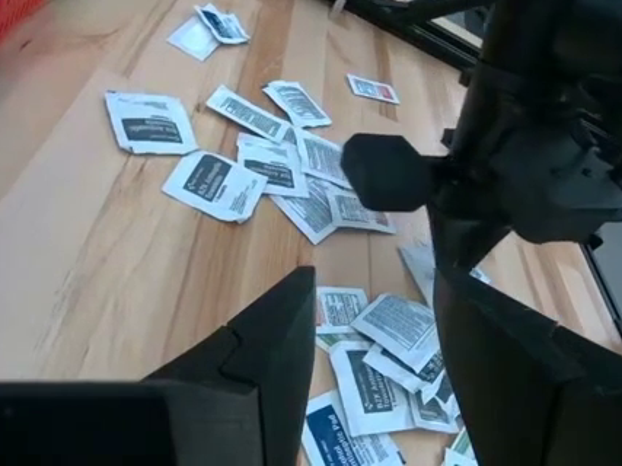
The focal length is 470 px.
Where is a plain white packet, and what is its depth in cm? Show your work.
Location: (376, 399)
Endpoints: (360, 343), (382, 432)
Size in pixels = √((382 − 360)² + (432 − 343)²) = 92 px
Real size ≈ 5.0 cm
Distance from the camera = focal length × real size / size in pixels = 470 × 5.0 / 92 = 25.5 cm
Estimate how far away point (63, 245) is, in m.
0.24
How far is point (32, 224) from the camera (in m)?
0.24
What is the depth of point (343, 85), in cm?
48.5
